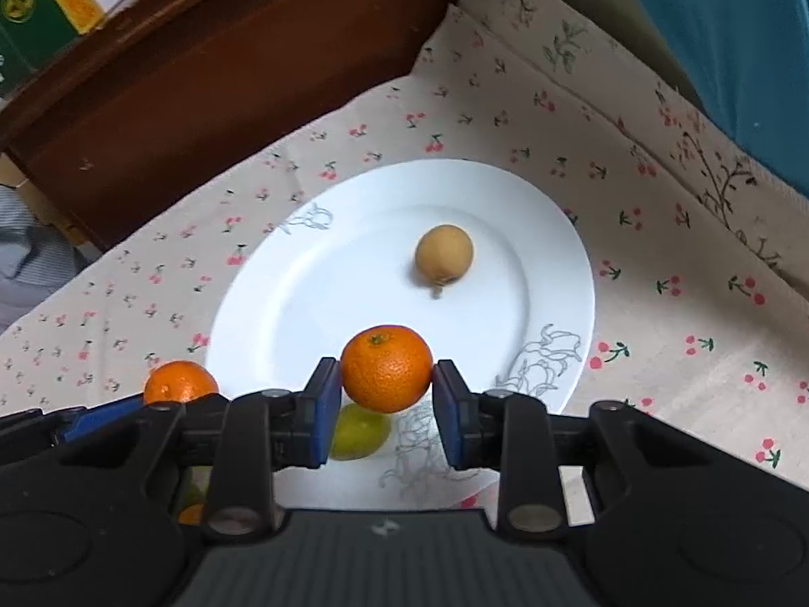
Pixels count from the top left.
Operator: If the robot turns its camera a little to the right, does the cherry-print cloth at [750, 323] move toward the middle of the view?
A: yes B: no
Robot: A
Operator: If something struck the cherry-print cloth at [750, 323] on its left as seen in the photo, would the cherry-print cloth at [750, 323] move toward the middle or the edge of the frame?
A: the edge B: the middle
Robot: A
